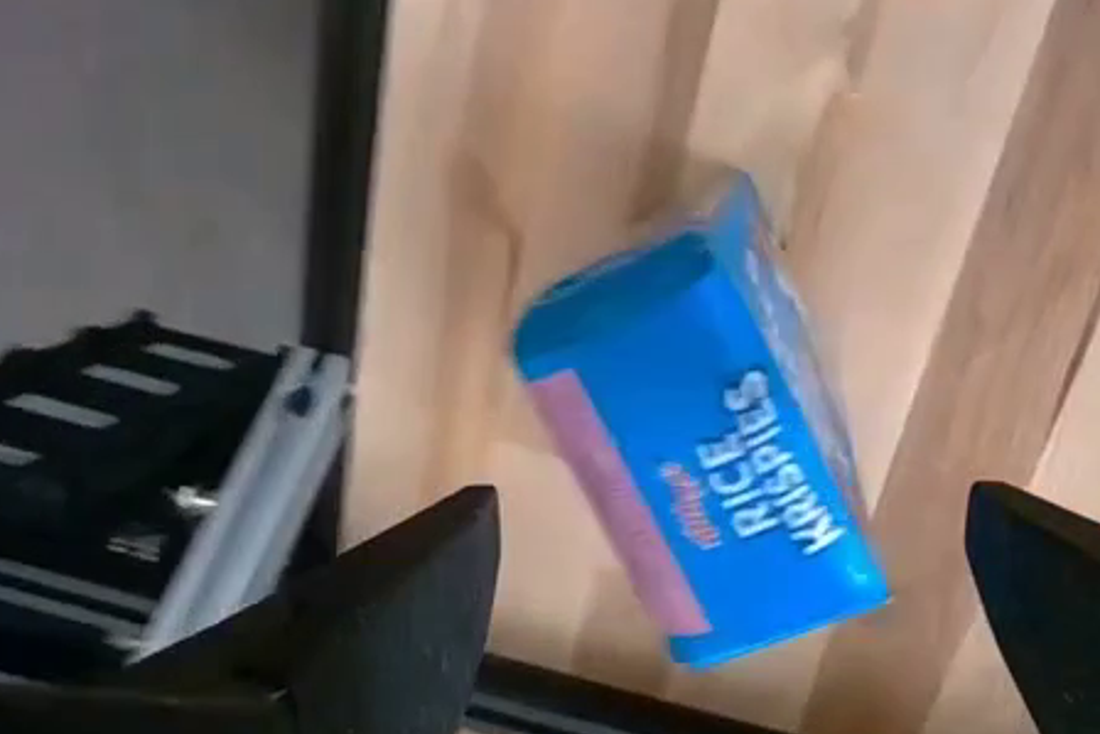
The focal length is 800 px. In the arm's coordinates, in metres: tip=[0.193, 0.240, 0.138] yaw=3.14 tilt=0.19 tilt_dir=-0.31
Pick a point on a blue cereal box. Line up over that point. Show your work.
Blue cereal box: at (701, 452)
Where the gripper would land: (755, 455)
Offset right in the picture ≈ -0.009 m
Offset up in the picture ≈ 0.000 m
Picture right, in the arm's axes = (cos(yaw), sin(yaw)) = (cos(3.14), sin(3.14)) = (-1.000, 0.002)
Picture up, in the arm's axes = (-sin(yaw), cos(yaw)) = (-0.002, -1.000)
Move = offset right × picture right + offset up × picture up = -0.009 × (-1.000, 0.002) + 0.000 × (-0.002, -1.000) = (0.009, 0.000) m
Target = tip + move = (0.193, 0.240) + (0.009, 0.000) = (0.202, 0.240) m
Distance to move = √(0.009² + 0.000²) = 0.009 m
Lined up before moving (within 0.02 m)? 0.009 < 0.02, so yes
